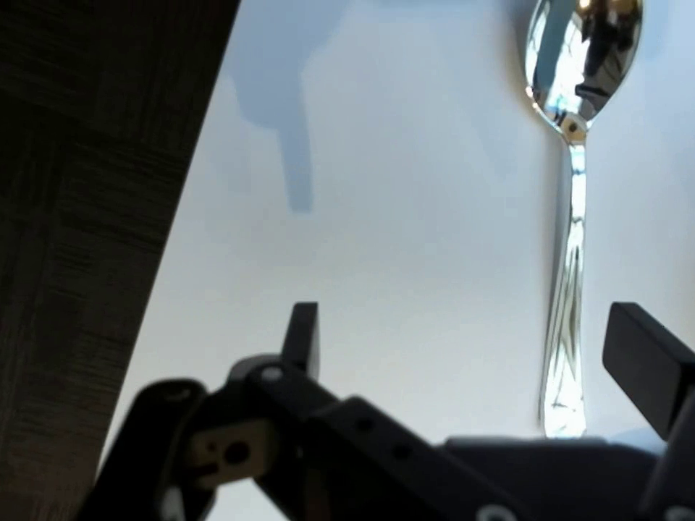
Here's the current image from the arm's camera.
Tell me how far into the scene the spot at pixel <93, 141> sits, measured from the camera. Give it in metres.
It's about 0.756 m away.
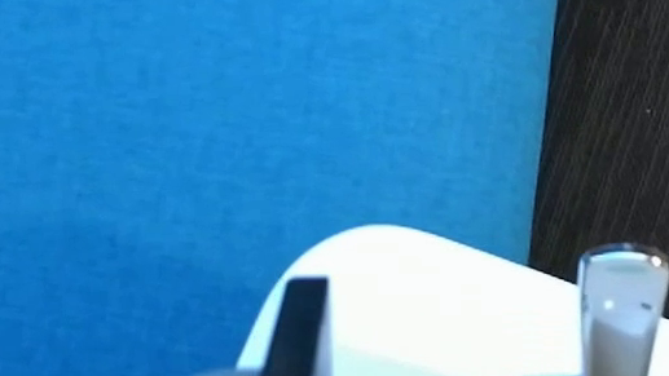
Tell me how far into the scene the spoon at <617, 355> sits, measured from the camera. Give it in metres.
It's about 0.176 m away.
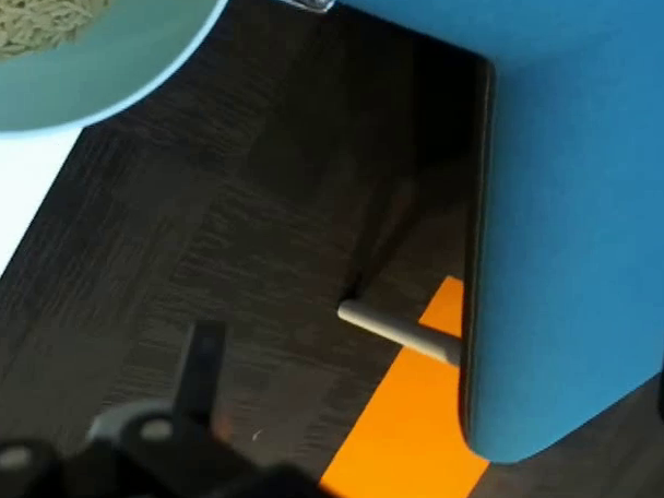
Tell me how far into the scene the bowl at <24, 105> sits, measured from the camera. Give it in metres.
It's about 0.256 m away.
